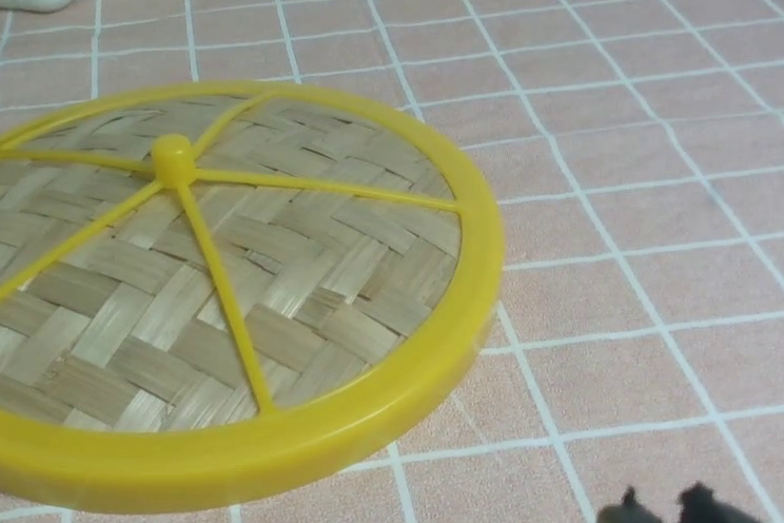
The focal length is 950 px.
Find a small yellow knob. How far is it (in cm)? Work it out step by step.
Location: (173, 153)
Opposite edges: (169, 134), (178, 187)
Size in the image = √((178 − 169)² + (187 − 134)²) = 54 px
True size ≈ 1.9 cm
Distance = focal length × true size / size in the image = 950 × 1.9 / 54 = 33.4 cm
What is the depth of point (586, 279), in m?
0.334
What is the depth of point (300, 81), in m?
0.452
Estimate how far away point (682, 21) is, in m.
0.468
